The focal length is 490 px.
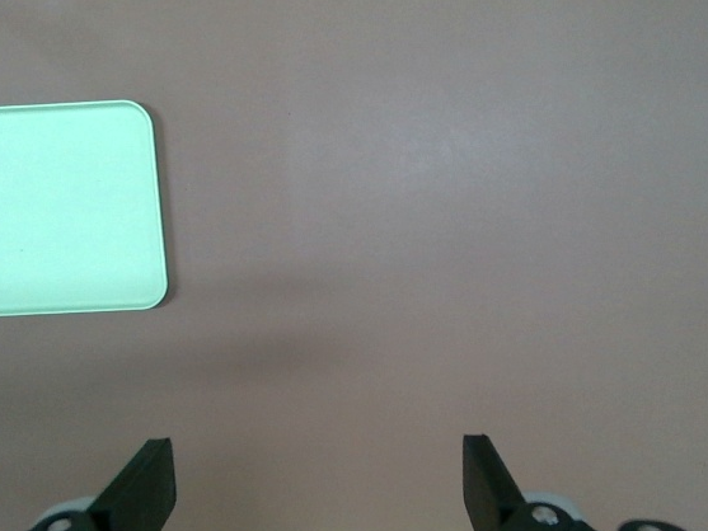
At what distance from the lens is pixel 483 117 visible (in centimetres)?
61.4

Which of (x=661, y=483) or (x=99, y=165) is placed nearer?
(x=99, y=165)

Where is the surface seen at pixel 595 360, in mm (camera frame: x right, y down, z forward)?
(321, 126, 652)

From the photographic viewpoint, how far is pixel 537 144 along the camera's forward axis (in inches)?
24.33

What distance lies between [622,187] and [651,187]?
0.123 feet

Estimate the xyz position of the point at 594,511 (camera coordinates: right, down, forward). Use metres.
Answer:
(0.333, 0.341, 0.678)

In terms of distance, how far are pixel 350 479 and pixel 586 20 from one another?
2.185ft

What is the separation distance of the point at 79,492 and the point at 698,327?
0.870 meters

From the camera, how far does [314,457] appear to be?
67.0 cm

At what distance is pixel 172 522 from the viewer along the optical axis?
26.83 inches

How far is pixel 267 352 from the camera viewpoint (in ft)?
2.141

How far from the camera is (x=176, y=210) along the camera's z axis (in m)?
0.630

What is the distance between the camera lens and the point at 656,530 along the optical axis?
9.5 centimetres

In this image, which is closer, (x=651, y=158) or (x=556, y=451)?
(x=651, y=158)

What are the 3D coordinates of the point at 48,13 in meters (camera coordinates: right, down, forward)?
(-0.378, -0.312, 0.601)

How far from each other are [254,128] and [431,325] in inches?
13.36

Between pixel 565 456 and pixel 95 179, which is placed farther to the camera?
pixel 565 456

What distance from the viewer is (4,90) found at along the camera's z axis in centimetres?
61.2

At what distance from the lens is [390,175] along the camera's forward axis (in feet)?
2.047

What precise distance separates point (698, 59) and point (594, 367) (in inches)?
16.09

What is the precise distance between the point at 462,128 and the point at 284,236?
263 mm
